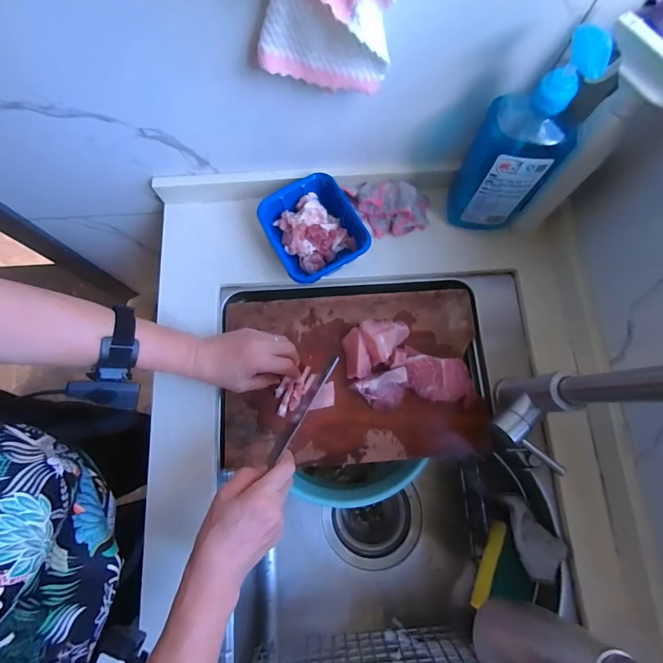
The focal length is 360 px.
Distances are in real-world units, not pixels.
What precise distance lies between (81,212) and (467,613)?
0.936m

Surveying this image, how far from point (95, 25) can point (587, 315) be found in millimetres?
640

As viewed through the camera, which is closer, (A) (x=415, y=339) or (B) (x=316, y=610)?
(A) (x=415, y=339)

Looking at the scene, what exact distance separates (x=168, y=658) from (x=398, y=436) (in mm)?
331

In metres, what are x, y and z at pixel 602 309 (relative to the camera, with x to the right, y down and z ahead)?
(0.346, -0.028, 0.458)

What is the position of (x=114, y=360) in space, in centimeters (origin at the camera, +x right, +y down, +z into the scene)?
(-23.6, 3.2, 39.1)

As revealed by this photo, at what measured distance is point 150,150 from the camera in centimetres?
48.4

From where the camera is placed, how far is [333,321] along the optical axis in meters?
0.538

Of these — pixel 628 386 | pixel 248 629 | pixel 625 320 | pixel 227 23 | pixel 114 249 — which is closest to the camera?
pixel 628 386

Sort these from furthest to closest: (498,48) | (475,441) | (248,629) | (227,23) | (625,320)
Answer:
(248,629) → (475,441) → (625,320) → (498,48) → (227,23)

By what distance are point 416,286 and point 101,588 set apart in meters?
0.493

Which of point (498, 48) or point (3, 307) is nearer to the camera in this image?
point (3, 307)

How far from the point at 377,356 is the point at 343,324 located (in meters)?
0.077

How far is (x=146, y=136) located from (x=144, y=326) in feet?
0.823

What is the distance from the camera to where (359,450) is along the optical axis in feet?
1.624

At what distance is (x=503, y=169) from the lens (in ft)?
1.395

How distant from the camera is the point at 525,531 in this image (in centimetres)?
47.3

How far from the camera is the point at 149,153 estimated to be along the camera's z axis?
1.612ft

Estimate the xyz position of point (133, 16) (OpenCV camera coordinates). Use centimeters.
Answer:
(-18.6, -29.6, 33.7)

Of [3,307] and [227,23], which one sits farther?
[227,23]

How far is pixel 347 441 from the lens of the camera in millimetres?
498

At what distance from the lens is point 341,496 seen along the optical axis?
0.565 meters

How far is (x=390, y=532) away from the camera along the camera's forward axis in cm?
70.4
